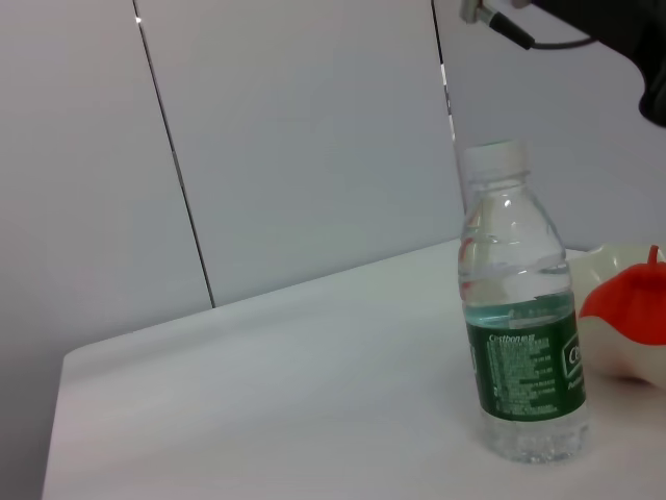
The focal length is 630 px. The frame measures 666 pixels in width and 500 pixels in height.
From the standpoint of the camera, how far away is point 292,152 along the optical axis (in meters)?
0.858

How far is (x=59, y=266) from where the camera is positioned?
778 mm

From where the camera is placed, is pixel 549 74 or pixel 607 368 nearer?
pixel 607 368

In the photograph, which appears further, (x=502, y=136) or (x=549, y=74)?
(x=502, y=136)

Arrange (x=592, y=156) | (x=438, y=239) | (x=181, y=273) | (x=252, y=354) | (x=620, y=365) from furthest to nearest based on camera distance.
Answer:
(x=438, y=239) > (x=181, y=273) > (x=592, y=156) > (x=252, y=354) > (x=620, y=365)

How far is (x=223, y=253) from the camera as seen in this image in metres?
0.844

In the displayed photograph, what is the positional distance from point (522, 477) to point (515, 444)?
1.8 cm

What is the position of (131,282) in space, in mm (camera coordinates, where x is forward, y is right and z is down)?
(809, -266, 40)

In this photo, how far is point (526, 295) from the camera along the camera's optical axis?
32.9 cm

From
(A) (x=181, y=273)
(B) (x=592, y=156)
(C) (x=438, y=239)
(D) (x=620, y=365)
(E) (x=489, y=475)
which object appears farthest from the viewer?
(C) (x=438, y=239)

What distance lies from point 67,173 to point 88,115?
7.5cm

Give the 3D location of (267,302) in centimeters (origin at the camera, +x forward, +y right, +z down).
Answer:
(81.4, -9.3, 6.7)

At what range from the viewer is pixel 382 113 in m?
0.894

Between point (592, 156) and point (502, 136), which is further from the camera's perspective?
point (502, 136)

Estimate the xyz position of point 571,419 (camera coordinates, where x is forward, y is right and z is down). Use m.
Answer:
(0.342, 0.125, 0.090)

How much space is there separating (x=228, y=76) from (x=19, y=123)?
0.253 metres

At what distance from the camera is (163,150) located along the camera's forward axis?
31.58 inches

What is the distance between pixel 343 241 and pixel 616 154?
0.375 m

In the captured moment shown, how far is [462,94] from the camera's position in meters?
0.893

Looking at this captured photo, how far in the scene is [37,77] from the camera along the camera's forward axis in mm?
743

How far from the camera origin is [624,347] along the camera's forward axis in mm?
382

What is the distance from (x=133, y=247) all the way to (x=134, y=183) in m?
0.080

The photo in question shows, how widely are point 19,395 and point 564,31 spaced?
76.7 centimetres
